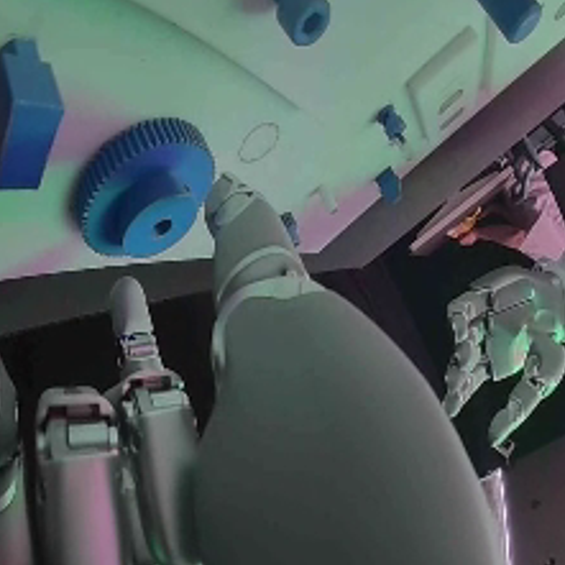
Can you tell me whether the point at (228, 44) or the point at (47, 100) is closer to the camera?
[A] the point at (228, 44)
[B] the point at (47, 100)
B
Tell me if the point at (175, 210) is beyond 20cm from the camera.
[A] Yes
[B] No
B
Distance from the point at (129, 208) to the point at (517, 481)?
[A] 571cm
[B] 2230cm
[C] 289cm
[D] 1128cm
C
Report the depth value at the point at (517, 481).
[A] 206cm
[B] 113cm
A
depth check: the point at (129, 208) beyond the point at (361, 195)?
[A] Yes
[B] No
B
Checking: how far is the point at (517, 522) from my camera right now?
[A] 176cm
[B] 110cm
[C] 282cm
[D] 451cm
A
